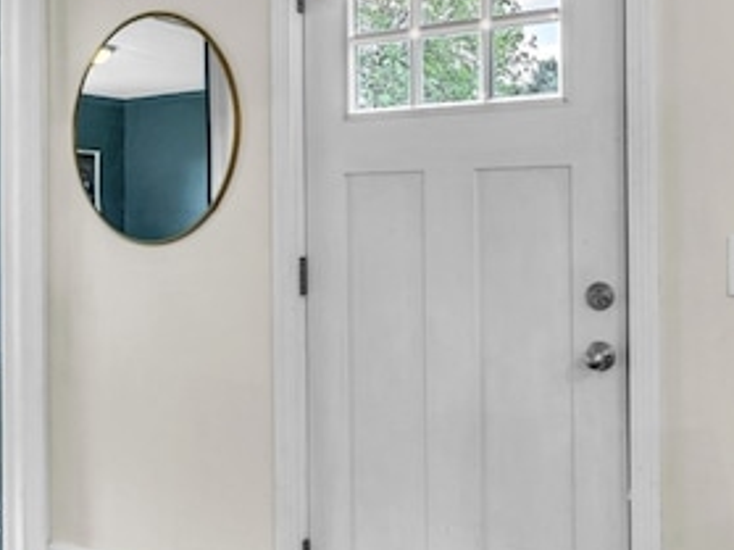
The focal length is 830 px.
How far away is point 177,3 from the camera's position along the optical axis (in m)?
2.66

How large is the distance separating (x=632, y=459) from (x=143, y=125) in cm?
185

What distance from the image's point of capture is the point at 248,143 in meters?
2.52

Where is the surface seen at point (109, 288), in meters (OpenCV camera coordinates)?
(-0.84, 0.04, 2.91)

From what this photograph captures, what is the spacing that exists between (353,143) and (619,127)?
30.4 inches

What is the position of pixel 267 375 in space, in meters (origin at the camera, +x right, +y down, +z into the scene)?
(-0.28, 0.29, 2.53)

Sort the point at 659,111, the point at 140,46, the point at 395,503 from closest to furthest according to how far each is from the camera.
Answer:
1. the point at 659,111
2. the point at 395,503
3. the point at 140,46

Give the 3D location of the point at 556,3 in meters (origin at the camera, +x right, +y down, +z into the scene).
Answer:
(0.47, -0.67, 1.98)

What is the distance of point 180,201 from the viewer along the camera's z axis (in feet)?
8.82

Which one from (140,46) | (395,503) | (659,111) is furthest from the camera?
(140,46)

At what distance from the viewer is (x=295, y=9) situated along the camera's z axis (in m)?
2.40

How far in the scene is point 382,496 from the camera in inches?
92.8

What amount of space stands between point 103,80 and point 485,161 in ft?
4.69

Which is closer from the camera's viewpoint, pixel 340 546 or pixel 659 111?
pixel 659 111

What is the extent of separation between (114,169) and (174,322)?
56 centimetres

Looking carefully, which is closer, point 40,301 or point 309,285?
point 309,285

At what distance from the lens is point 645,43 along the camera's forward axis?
1.80 metres

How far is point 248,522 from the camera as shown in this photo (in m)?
2.62

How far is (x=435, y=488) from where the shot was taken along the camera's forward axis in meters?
2.26

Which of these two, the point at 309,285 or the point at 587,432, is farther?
the point at 309,285

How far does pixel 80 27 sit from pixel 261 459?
5.18 feet

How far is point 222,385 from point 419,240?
0.82 meters

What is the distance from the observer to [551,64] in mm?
1999
